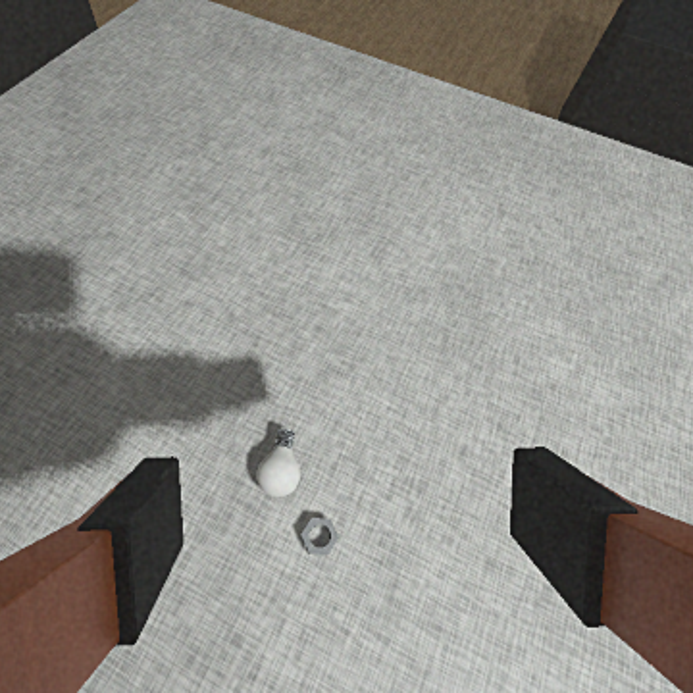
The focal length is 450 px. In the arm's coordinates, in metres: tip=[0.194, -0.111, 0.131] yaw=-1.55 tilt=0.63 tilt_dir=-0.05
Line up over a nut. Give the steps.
Nut: pixel (332, 536)
Going straight down, the gripper lands at: (316, 548)
Error right in the image ≈ 0.009 m
Error up in the image ≈ 0.007 m
Image right, in the arm's axes = (cos(yaw), sin(yaw)) = (cos(-1.55), sin(-1.55)) = (0.021, -1.000)
Image up, in the arm's axes = (-sin(yaw), cos(yaw)) = (1.000, 0.021)
Move = error right × image right + error up × image up = 0.009 × (0.021, -1.000) + 0.007 × (1.000, 0.021) = (0.007, -0.009) m
Goal = tip + move = (0.194, -0.111) + (0.007, -0.009) = (0.201, -0.120) m
Distance to move = √(0.007² + (-0.009)²) = 0.011 m
Already lined up (within 0.02 m)? 0.011 < 0.02, so yes
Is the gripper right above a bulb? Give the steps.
Bulb: pixel (280, 466)
Going straight down, the gripper lands at: (316, 548)
Error right in the image ≈ -0.021 m
Error up in the image ≈ 0.043 m
Image right, in the arm's axes = (cos(yaw), sin(yaw)) = (cos(-1.55), sin(-1.55)) = (0.021, -1.000)
Image up, in the arm's axes = (-sin(yaw), cos(yaw)) = (1.000, 0.021)
Move = error right × image right + error up × image up = -0.021 × (0.021, -1.000) + 0.043 × (1.000, 0.021) = (0.043, 0.022) m
Goal = tip + move = (0.194, -0.111) + (0.043, 0.022) = (0.237, -0.089) m
Distance to move = √(0.043² + 0.022²) = 0.048 m
Lined up (within 0.02 m)? 0.048 ≥ 0.02, so no
